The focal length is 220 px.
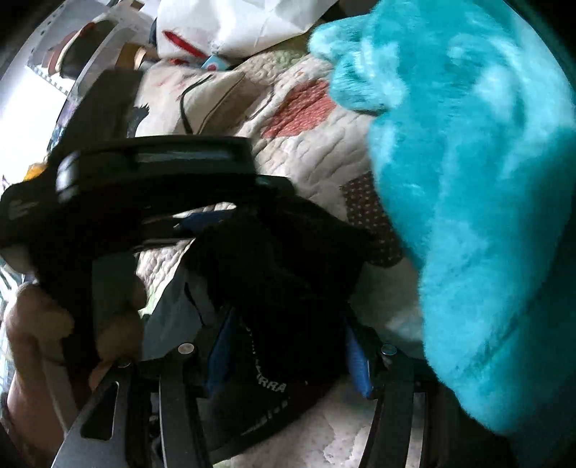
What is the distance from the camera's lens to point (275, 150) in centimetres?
22.2

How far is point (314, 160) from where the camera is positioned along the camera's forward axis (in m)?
0.178

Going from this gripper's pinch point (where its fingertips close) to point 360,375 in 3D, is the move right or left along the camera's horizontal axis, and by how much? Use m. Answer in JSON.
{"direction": "right", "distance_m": 0.028}

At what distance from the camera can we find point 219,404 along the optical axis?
4.14 inches

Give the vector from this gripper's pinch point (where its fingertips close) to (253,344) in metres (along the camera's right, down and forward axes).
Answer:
(-0.019, 0.016, -0.016)

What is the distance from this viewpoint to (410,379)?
57 millimetres

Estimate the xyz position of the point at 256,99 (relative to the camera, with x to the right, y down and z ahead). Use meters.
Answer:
(-0.052, -0.269, 0.335)

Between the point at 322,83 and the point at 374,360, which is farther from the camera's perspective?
the point at 322,83

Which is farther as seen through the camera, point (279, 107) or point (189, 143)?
point (279, 107)

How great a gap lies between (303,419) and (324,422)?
0.013m

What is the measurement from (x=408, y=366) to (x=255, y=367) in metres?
0.081

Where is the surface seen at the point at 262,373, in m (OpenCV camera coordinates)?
(-0.013, 0.070, 0.109)

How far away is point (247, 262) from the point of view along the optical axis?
13.2 centimetres

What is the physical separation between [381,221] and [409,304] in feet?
0.169

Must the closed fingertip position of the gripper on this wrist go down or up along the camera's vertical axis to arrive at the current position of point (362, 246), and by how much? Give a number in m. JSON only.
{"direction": "up", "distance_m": 0.037}

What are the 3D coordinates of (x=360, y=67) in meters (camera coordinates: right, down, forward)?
(0.049, -0.118, 0.102)

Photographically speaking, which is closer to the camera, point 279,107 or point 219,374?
point 219,374

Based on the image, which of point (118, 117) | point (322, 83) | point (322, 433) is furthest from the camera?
point (322, 83)

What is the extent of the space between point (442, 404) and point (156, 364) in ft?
0.342

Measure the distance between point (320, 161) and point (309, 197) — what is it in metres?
0.035

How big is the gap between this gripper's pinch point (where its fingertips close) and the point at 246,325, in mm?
27

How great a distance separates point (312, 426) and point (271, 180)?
14.8 centimetres

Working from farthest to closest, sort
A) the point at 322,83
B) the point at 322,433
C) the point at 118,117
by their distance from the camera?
the point at 322,83, the point at 322,433, the point at 118,117

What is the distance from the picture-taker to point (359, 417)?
82 mm

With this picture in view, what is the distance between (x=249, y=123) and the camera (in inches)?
12.11

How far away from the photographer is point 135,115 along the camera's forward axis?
0.313m

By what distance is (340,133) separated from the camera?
16.7 centimetres
